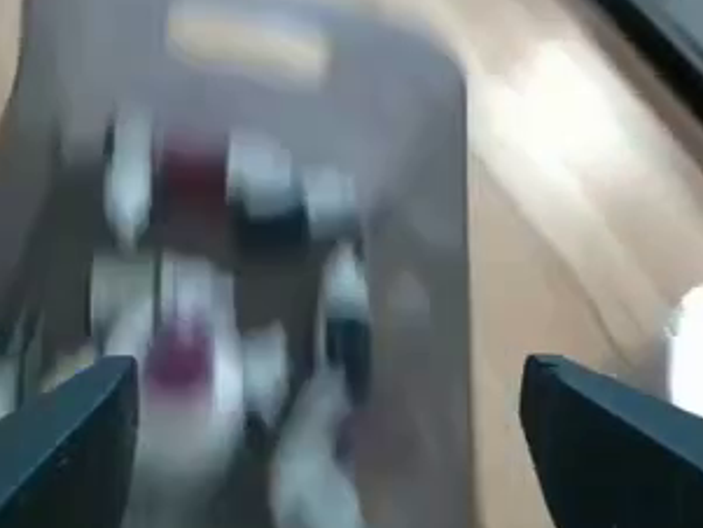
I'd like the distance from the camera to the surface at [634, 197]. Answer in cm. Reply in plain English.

Maybe 36.0 centimetres.

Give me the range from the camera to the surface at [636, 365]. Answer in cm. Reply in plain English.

Looks like 30.3 centimetres.

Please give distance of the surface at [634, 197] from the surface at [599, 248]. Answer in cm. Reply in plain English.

Somewhere around 4.1 centimetres.

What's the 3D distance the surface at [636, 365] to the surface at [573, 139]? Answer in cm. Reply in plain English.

approx 12.0 centimetres

